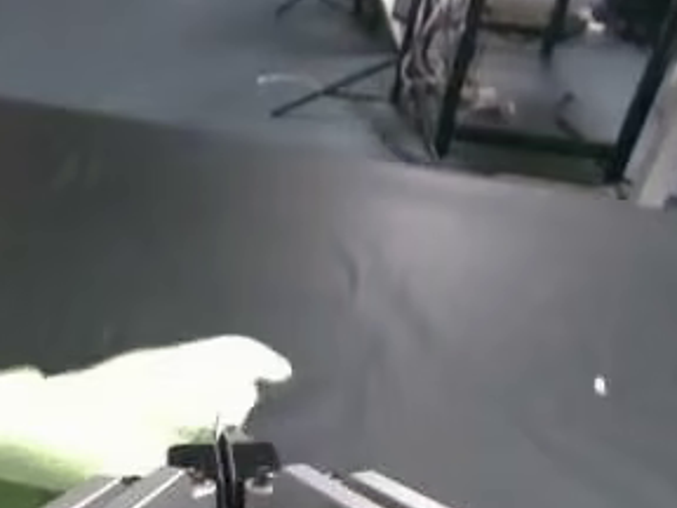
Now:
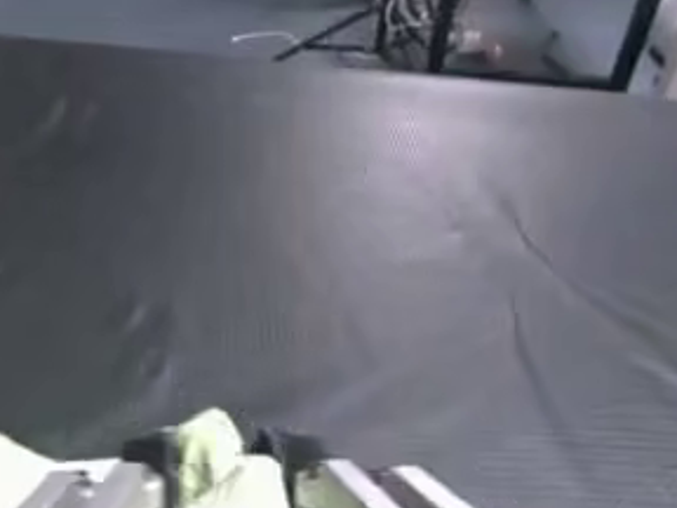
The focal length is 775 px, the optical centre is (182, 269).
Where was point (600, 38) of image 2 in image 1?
[613, 104]
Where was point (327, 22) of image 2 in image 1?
[349, 70]
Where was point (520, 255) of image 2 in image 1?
[401, 311]
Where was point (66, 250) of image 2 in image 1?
[63, 283]
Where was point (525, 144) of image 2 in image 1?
[431, 223]
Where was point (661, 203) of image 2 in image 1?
[523, 278]
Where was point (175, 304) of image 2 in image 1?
[136, 328]
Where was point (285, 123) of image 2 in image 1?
[245, 193]
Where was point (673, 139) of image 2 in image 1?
[550, 227]
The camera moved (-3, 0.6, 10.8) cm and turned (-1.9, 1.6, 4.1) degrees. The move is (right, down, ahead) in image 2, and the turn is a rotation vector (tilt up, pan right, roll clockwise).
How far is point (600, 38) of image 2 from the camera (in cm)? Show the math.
Same point in image 1: (613, 104)
Lens distortion: small
Corrected for the turn = (613, 104) rotated by (1.9, -1.6, -4.1) degrees = (575, 50)
Parallax in x = 575 - 600 = -25 px
Pixels from centre = 575 - 182 = 393 px
Depth = (focal length * move right - pixels from centre * move ahead) / parallax = (775 * (-3) - 393 * 10.8) / (-25) = (-2325 - 4244.4) / (-25) = -6569.4 / (-25) = 262.8 cm
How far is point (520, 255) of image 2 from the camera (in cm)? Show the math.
Same point in image 1: (401, 311)
Lens distortion: small
Corrected for the turn = (401, 311) rotated by (1.9, -1.6, -4.1) degrees = (379, 270)
Parallax in x = 379 - 520 = -141 px
Pixels from centre = 379 - 182 = 197 px
Depth = (focal length * move right - pixels from centre * move ahead) / parallax = (775 * (-3) - 197 * 10.8) / (-141) = (-2325 - 2127.6) / (-141) = -4452.6 / (-141) = 31.6 cm
